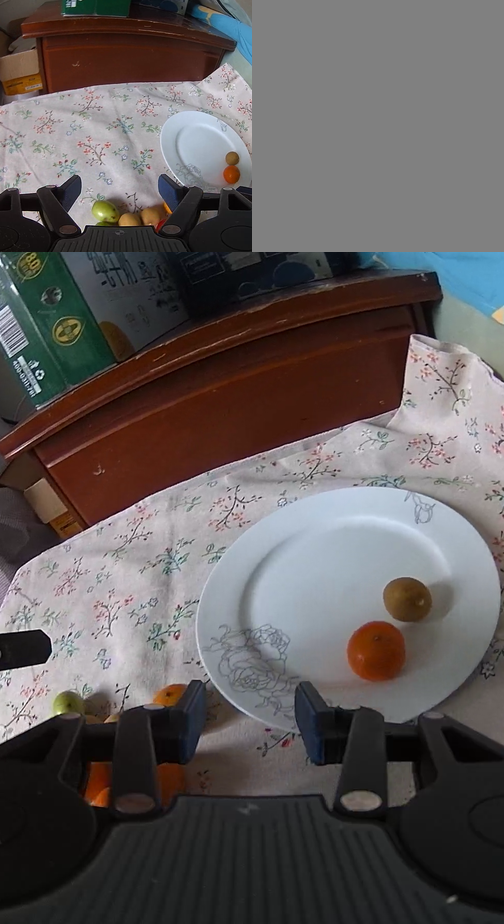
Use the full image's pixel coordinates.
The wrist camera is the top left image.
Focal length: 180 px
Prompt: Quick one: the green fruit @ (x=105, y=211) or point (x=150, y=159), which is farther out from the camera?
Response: I think point (x=150, y=159).

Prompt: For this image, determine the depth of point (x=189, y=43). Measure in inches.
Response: That's 14.0 in.

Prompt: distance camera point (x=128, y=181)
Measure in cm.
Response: 24.8 cm from the camera.

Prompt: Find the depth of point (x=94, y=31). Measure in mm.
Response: The depth is 270 mm.

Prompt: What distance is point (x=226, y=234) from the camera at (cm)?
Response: I'd estimate 5.0 cm.

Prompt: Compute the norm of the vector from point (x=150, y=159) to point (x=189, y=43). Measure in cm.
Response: They're about 27.5 cm apart.

